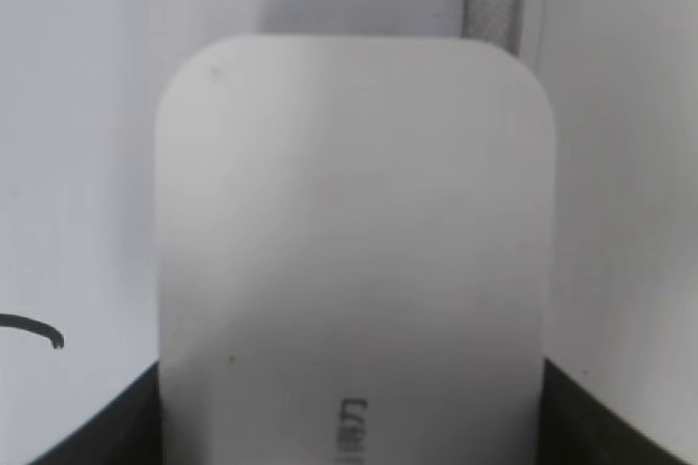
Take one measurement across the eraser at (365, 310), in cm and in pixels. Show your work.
Real size ~ 6.0 cm
Endpoints: (160, 310), (541, 310)
Size in the image = 541 - 160 = 381 px
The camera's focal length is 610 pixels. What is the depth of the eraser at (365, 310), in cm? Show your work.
Depth = focal length * real size / size in the image = 610 * 6.0 / 381 = 9.6 cm
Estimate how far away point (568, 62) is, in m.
0.151
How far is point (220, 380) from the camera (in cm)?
9.7
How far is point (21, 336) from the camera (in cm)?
16.2
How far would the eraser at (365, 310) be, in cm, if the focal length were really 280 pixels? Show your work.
Depth = focal length * real size / size in the image = 280 * 6.0 / 381 = 4.4 cm
